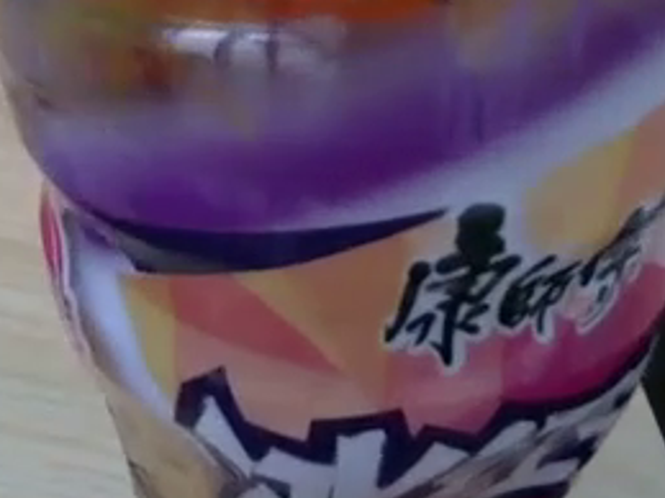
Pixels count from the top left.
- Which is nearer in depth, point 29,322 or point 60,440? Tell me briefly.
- That's point 60,440.
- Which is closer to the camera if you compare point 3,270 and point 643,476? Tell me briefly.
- It looks like point 643,476 is nearer.
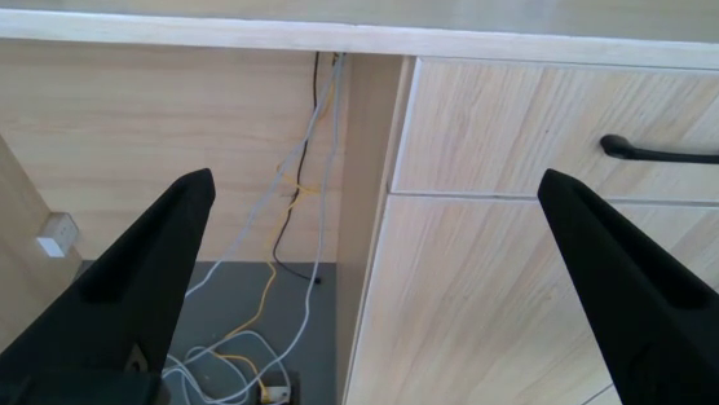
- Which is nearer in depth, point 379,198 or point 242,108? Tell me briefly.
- That's point 379,198.
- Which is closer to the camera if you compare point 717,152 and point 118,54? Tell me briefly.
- It looks like point 717,152 is nearer.
